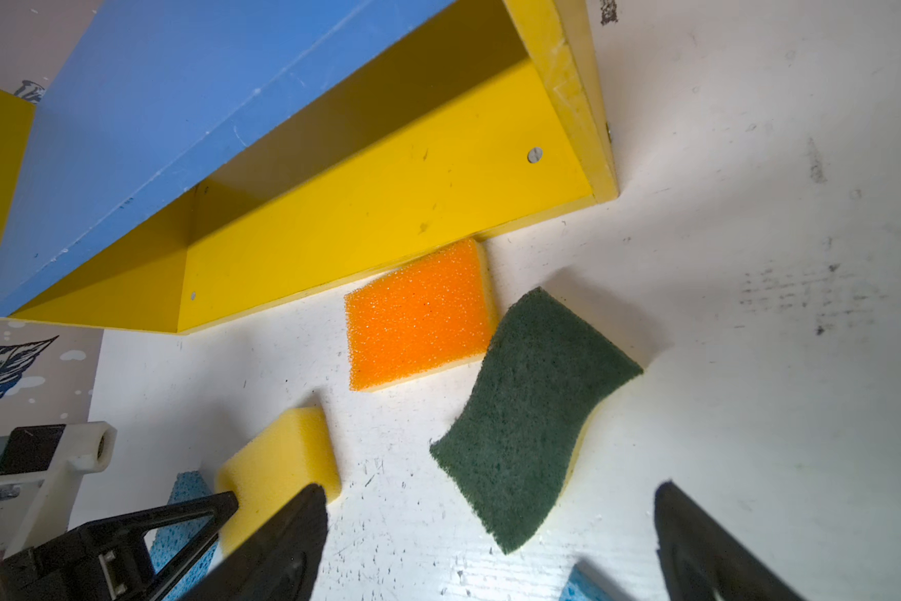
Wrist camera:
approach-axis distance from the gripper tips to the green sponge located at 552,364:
8.2 centimetres
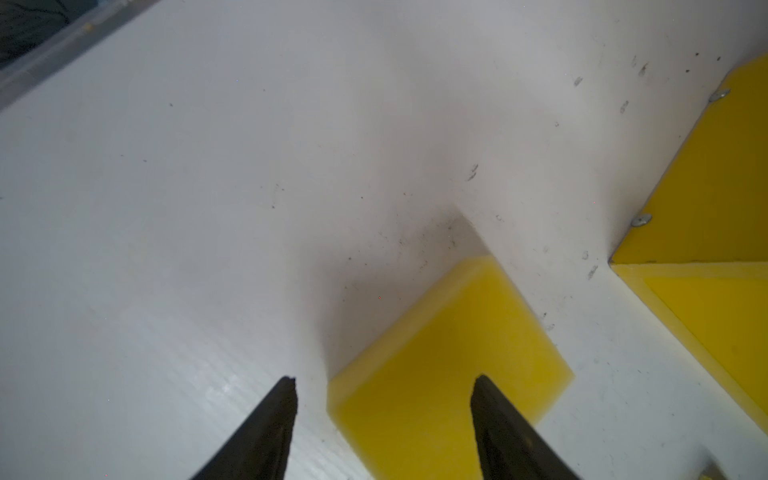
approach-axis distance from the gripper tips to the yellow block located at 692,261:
5.1 centimetres
